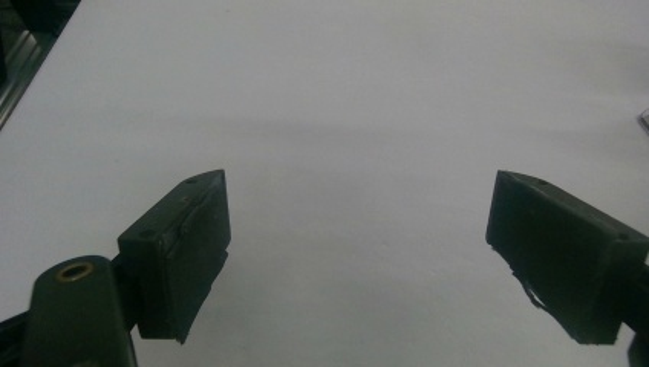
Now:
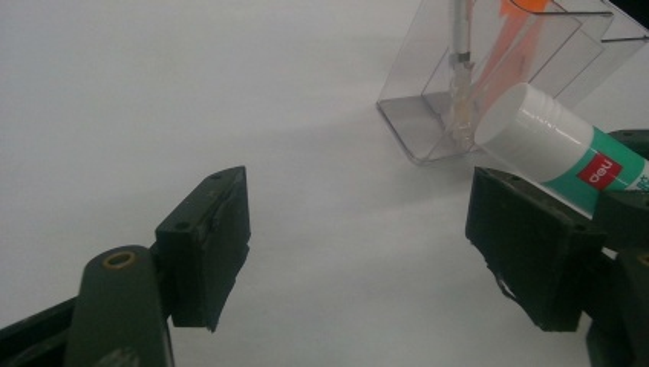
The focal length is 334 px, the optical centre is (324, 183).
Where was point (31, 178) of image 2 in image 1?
[323, 131]
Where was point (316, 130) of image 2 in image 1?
[572, 135]
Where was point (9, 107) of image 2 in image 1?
[297, 64]
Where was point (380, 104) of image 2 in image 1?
[640, 119]
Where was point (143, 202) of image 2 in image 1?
[419, 174]
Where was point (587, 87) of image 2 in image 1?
out of view
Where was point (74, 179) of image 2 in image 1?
[357, 139]
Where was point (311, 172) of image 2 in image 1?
[576, 179]
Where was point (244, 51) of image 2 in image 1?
[484, 41]
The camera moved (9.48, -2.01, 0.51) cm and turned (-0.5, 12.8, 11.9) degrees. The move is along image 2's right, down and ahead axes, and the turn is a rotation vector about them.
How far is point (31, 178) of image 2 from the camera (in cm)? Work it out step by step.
In image 1: (323, 131)
Lens distortion: small
Corrected for the turn = (323, 131) rotated by (0.5, -12.8, -11.9) degrees = (236, 136)
Parallax in x = 236 - 31 = 205 px
Pixels from centre = 236 - 324 = -88 px
Depth = (focal length * move right - pixels from centre * move ahead) / parallax = (334 * 9.48 - (-88) * 0.51) / 205 = (3166.32 - (-44.88)) / 205 = 3211.2 / 205 = 15.7 cm
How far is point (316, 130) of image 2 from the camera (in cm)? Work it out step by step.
In image 1: (572, 135)
Lens distortion: small
Corrected for the turn = (572, 135) rotated by (0.5, -12.8, -11.9) degrees = (459, 101)
Parallax in x = 459 - 316 = 143 px
Pixels from centre = 459 - 324 = 135 px
Depth = (focal length * move right - pixels from centre * move ahead) / parallax = (334 * 9.48 - 135 * 0.51) / 143 = (3166.32 - 68.85) / 143 = 3097.47 / 143 = 21.7 cm
